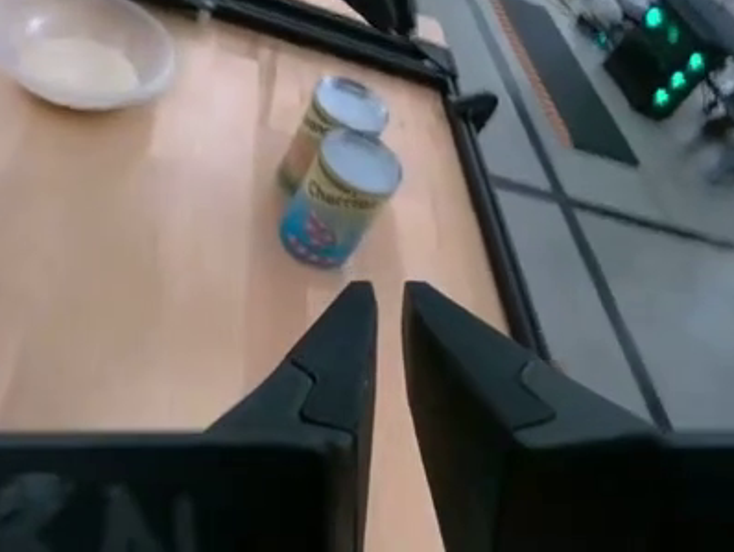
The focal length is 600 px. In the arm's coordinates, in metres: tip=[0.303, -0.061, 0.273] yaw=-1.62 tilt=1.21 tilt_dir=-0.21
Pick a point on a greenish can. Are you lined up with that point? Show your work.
Greenish can: pixel (334, 113)
Where the gripper would land if it went straight down: below the picture
Gap right in the picture ≈ 0.061 m
Gap up in the picture ≈ 0.342 m
Picture right, in the arm's axes = (cos(yaw), sin(yaw)) = (cos(-1.62), sin(-1.62)) = (-0.049, -0.999)
Picture up, in the arm's axes = (-sin(yaw), cos(yaw)) = (0.999, -0.049)
Move = gap right × picture right + gap up × picture up = 0.061 × (-0.049, -0.999) + 0.342 × (0.999, -0.049) = (0.339, -0.078) m
New position = tip + move = (0.303, -0.061) + (0.339, -0.078) = (0.642, -0.139) m
Length of the move = √(0.339² + (-0.078)²) = 0.348 m
Lined up (within 0.02 m)? 0.348 ≥ 0.02, so no
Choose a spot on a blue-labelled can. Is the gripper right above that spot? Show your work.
Blue-labelled can: pixel (340, 204)
Where the gripper would land if it went straight down: below the picture
Gap right in the picture ≈ 0.076 m
Gap up in the picture ≈ 0.267 m
Picture right, in the arm's axes = (cos(yaw), sin(yaw)) = (cos(-1.62), sin(-1.62)) = (-0.049, -0.999)
Picture up, in the arm's axes = (-sin(yaw), cos(yaw)) = (0.999, -0.049)
Move = gap right × picture right + gap up × picture up = 0.076 × (-0.049, -0.999) + 0.267 × (0.999, -0.049) = (0.263, -0.089) m
New position = tip + move = (0.303, -0.061) + (0.263, -0.089) = (0.566, -0.150) m
Length of the move = √(0.263² + (-0.089)²) = 0.278 m
Lined up (within 0.02 m)? 0.278 ≥ 0.02, so no
